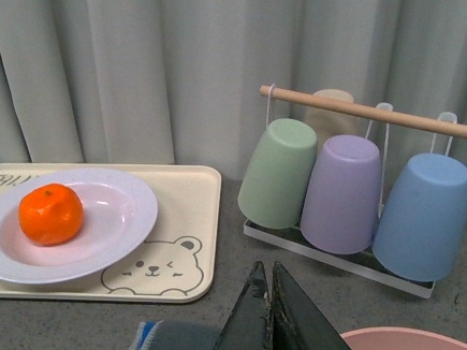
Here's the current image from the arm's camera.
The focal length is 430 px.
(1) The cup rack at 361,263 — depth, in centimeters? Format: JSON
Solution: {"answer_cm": 48.5}
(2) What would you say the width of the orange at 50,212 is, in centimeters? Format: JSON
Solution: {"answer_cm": 7.1}
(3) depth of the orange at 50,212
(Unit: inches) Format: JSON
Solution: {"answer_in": 19.7}
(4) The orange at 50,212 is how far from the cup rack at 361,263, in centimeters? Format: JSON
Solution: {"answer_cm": 36.4}
